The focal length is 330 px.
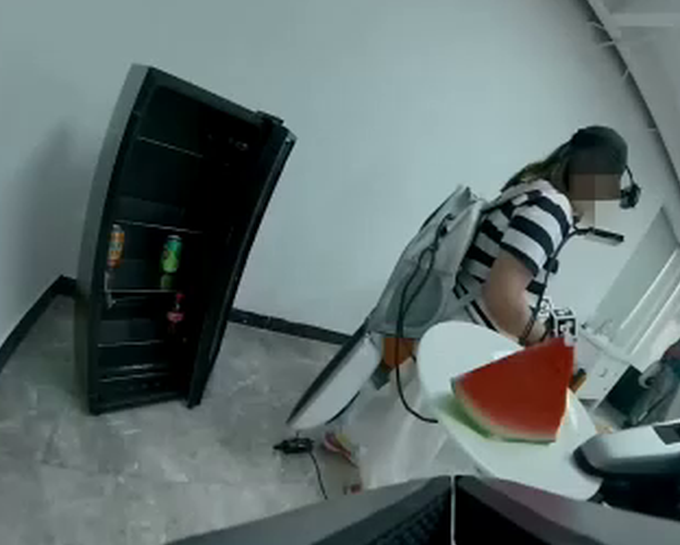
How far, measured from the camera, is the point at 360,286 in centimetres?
205.2

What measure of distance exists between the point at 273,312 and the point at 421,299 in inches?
54.74

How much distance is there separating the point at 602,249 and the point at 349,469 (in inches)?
112.75

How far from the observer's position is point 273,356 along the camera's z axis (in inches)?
72.00

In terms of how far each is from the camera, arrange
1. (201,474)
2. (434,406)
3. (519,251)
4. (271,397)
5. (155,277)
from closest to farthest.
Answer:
(434,406) < (519,251) < (201,474) < (155,277) < (271,397)

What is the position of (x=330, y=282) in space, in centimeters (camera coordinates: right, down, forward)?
(-5.9, 5.7, 200.5)

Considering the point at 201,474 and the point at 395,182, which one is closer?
the point at 201,474

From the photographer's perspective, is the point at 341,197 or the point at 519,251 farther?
the point at 341,197

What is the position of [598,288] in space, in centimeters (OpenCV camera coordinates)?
(255.5, 9.9, 262.5)

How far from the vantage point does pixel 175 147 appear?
3.600 feet

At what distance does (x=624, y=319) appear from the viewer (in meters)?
3.033

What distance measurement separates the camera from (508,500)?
0.068 metres

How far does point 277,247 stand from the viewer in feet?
6.073

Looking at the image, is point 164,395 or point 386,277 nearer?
point 164,395

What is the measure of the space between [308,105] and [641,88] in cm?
242.6

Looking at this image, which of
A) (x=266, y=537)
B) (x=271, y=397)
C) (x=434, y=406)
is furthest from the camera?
(x=271, y=397)

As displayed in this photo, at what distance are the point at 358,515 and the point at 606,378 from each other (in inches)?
160.71

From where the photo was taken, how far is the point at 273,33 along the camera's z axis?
1.398 m

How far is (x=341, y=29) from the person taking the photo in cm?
143.7

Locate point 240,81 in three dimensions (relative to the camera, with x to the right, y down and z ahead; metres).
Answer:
(-0.478, -0.845, 1.466)

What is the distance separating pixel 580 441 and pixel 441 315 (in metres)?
0.602

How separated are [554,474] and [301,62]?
5.745 feet

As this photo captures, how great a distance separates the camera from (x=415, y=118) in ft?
5.515
